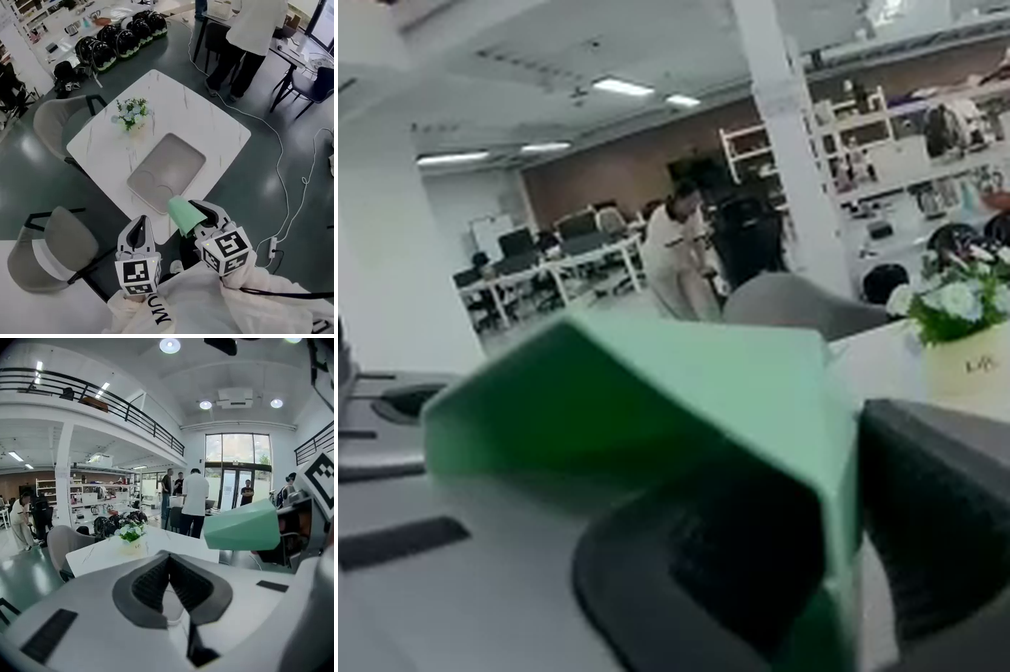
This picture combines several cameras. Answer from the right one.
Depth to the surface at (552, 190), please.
Its depth is about 6.243 meters.
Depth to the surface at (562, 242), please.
Its depth is about 6.038 meters.
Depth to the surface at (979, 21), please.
Its depth is about 1.499 meters.
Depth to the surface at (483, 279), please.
Its depth is about 6.376 meters.
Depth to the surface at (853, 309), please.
Its depth is about 1.081 meters.
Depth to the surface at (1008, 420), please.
Its depth is about 0.415 meters.
